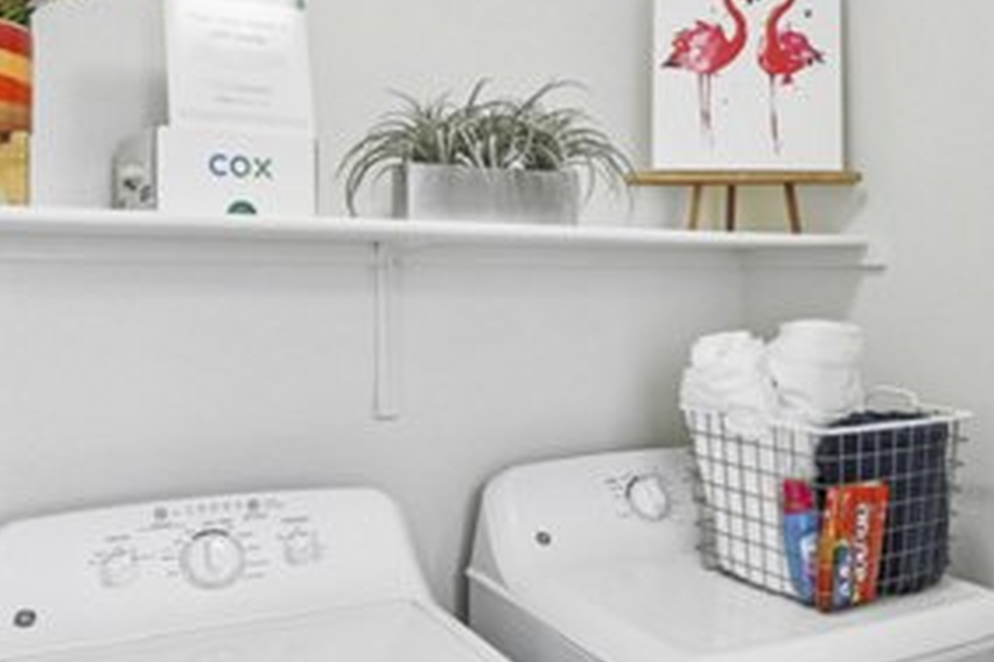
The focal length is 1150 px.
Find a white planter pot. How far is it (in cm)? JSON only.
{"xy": [488, 194], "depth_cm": 148.2}
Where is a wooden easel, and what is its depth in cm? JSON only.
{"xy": [743, 176], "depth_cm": 171.0}
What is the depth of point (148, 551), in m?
1.35
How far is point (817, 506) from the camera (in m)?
1.37
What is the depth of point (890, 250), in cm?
168.4
